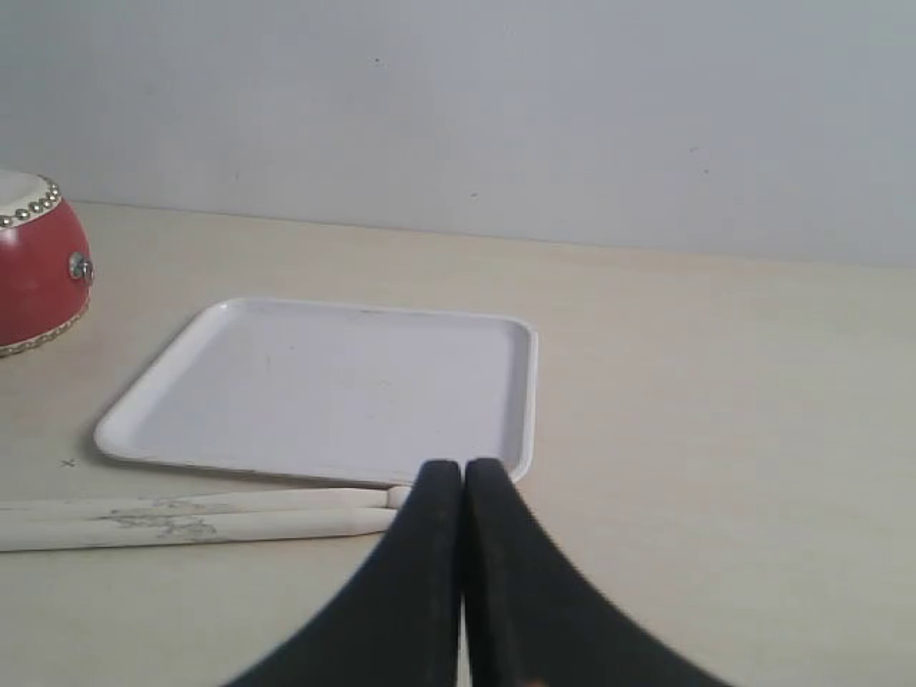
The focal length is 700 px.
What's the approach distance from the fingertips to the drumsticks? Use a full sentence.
Along the tool axis, the drumsticks sits beyond the tool tip by 8.5 inches.
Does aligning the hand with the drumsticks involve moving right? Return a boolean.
false
